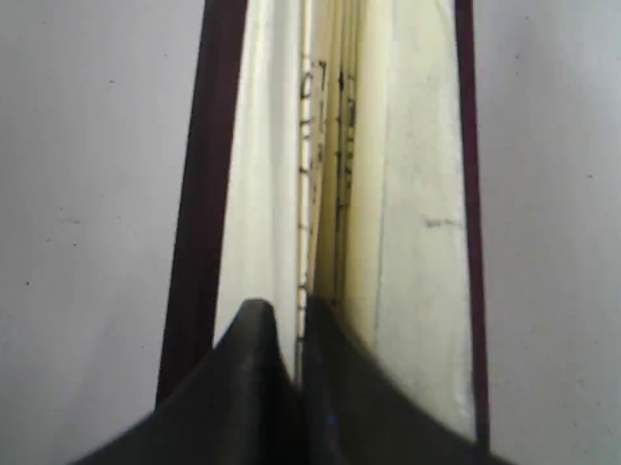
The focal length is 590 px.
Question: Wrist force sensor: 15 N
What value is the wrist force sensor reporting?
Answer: 15 N

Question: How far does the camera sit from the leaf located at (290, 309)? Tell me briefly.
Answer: Approximately 0.109 m.

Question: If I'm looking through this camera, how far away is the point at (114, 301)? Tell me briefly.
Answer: Looks like 0.350 m.

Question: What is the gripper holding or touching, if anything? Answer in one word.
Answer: Paper

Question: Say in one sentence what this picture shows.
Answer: It shows a close view of dark gripper fingers at what looks like an open book with cream pages and a maroon cover.

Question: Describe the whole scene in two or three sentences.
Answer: What looks like an open book with cream pages and a dark maroon cover lies on a pale grey, speckled surface. Some pages stand up near the middle, with dark marks along them. Dark, blurry gripper fingers come in from the bottom of the view.

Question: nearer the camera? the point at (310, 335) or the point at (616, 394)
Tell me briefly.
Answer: The point at (310, 335).

